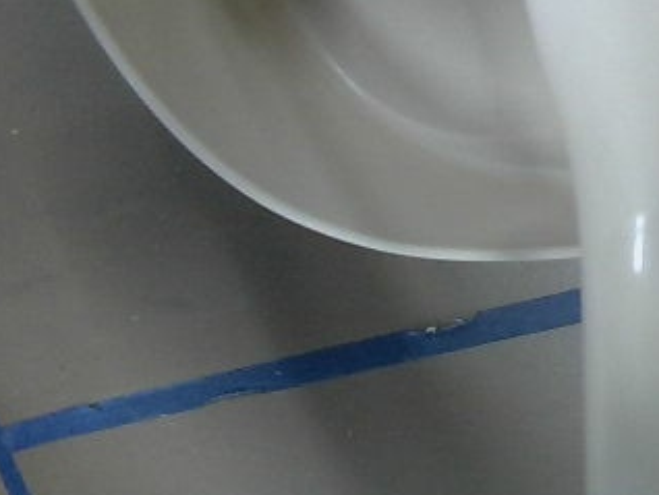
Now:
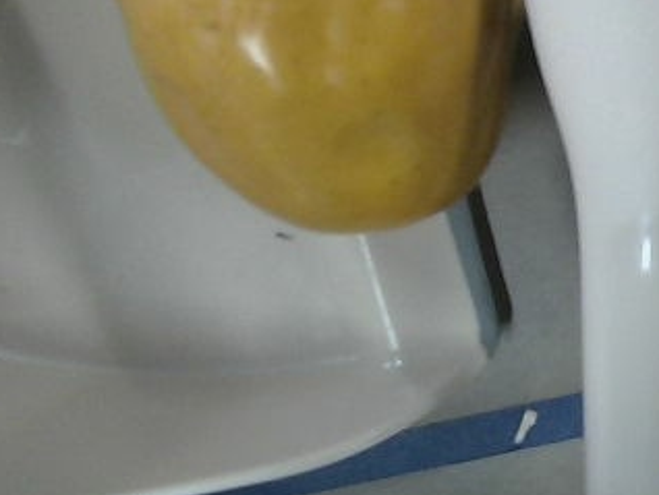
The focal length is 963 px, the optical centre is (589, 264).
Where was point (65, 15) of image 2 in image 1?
out of view
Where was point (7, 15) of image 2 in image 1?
out of view
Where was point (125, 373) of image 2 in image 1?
hidden
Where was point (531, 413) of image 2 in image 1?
out of view
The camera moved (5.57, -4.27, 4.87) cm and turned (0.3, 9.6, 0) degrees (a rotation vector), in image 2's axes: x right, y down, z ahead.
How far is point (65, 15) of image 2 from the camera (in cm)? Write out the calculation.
Match in image 1: out of view, so can't triangulate
Depth by eye ≈ 18.5 cm
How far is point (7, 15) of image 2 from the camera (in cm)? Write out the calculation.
Match in image 1: out of view, so can't triangulate
Depth by eye ≈ 18.6 cm
